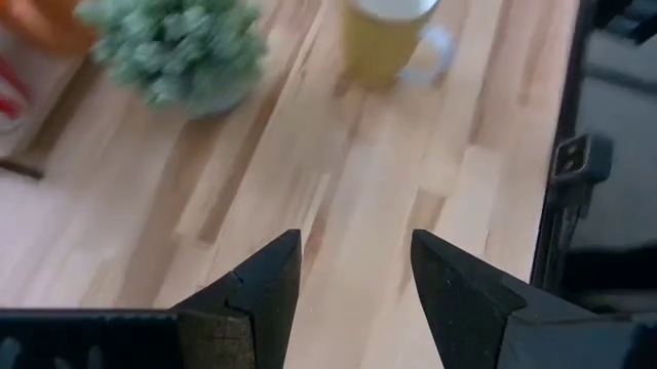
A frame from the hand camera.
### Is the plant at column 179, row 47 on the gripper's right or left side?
left

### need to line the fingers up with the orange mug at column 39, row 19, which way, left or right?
left

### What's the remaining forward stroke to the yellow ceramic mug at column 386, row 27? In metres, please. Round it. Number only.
0.22

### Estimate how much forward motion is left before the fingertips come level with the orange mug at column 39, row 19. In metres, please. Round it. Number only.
0.20

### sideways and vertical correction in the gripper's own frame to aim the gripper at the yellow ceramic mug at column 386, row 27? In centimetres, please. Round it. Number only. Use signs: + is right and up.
[+4, +9]

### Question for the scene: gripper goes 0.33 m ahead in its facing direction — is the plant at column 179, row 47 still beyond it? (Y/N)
N.

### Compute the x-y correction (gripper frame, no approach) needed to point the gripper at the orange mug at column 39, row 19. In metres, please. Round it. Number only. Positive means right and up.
[-0.25, +0.09]

